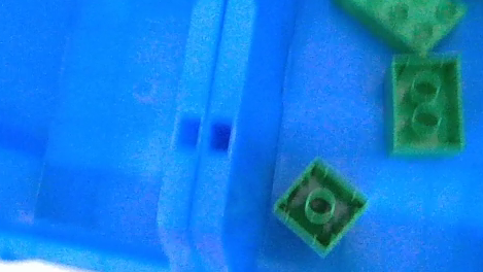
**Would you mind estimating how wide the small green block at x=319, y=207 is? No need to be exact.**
approximately 31 mm

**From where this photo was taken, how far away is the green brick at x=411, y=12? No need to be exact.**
approximately 211 mm

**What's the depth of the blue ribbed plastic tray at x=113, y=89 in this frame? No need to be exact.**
approximately 268 mm

